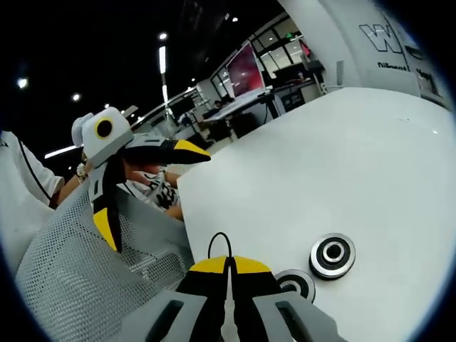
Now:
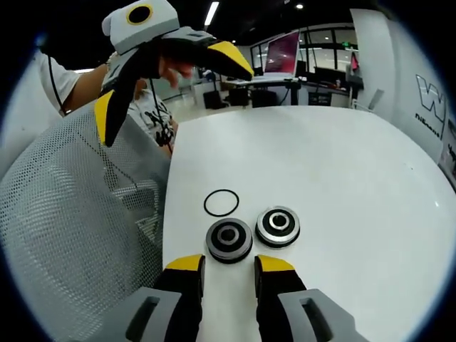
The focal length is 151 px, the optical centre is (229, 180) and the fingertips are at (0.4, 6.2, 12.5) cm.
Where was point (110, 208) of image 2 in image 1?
[139, 294]
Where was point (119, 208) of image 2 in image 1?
[147, 288]
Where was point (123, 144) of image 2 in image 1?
[128, 223]
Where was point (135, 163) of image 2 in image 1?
[147, 236]
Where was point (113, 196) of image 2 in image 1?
[137, 276]
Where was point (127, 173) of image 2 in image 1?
[142, 249]
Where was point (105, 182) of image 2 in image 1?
[122, 262]
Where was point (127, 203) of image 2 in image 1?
[151, 276]
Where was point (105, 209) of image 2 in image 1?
[135, 298]
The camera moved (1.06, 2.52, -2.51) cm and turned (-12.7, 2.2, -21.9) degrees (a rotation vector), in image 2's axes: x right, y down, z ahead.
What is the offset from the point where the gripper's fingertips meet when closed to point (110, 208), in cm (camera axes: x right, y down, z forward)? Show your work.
Match in image 1: (139, 294)
Lens distortion: too large to triangulate
Estimated depth ≈ 13.9 cm
Right of the camera ≈ -14.6 cm
Down from the camera ≈ 3.3 cm
From the fingertips = (right, down, depth) - fingertips = (-14.6, 3.3, 13.9) - (0.4, 6.2, 12.5) = (-15.0, -2.9, 1.4) cm
Between the fingers? no
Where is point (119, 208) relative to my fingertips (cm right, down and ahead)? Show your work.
Match in image 1: (147, 288)
Lens distortion: too large to triangulate
Estimated depth ≈ 15.2 cm
Right of the camera ≈ -14.1 cm
Down from the camera ≈ 3.5 cm
From the fingertips = (right, down, depth) - fingertips = (-14.1, 3.5, 15.2) - (0.4, 6.2, 12.5) = (-14.5, -2.7, 2.7) cm
Between the fingers? no
